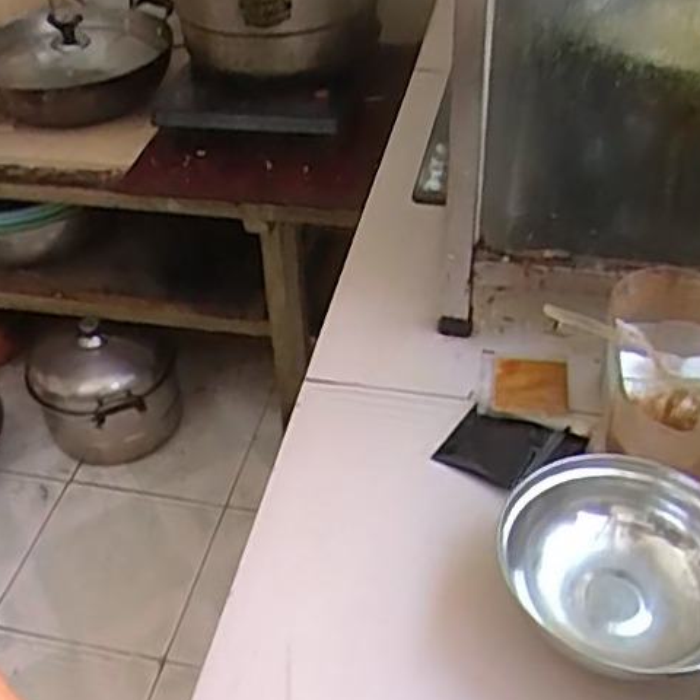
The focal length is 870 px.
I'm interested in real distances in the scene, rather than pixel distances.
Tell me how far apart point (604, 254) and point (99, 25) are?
1.145 m

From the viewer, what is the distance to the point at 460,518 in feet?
1.954

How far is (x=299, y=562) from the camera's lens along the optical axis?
584mm

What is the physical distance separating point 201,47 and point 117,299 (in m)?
0.435

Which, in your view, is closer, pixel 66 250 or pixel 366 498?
pixel 366 498

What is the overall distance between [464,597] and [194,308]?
98.1 centimetres

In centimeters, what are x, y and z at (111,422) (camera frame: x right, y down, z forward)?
(-39.8, 12.1, 145.3)

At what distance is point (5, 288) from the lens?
5.025 ft

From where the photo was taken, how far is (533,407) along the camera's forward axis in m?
0.652

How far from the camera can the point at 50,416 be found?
1520 millimetres

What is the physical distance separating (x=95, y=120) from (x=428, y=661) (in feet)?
3.333

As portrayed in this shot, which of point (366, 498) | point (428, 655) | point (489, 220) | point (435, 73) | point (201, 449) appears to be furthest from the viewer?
point (201, 449)

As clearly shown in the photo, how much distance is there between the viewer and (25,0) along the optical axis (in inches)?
58.02

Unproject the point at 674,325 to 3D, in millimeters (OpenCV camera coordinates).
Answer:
(219, -16, 591)

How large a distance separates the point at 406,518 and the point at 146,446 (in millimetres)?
1042

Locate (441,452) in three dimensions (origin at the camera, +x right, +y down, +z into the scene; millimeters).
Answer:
(65, 74, 625)

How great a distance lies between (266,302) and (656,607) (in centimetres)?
95.2

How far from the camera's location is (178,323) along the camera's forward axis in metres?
1.482

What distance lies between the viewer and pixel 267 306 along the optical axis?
55.12 inches

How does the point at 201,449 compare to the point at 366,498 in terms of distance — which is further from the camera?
the point at 201,449

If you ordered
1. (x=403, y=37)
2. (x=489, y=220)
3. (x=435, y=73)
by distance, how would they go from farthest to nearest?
(x=403, y=37), (x=435, y=73), (x=489, y=220)

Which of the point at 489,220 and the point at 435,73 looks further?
the point at 435,73

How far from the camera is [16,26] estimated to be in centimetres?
141.3
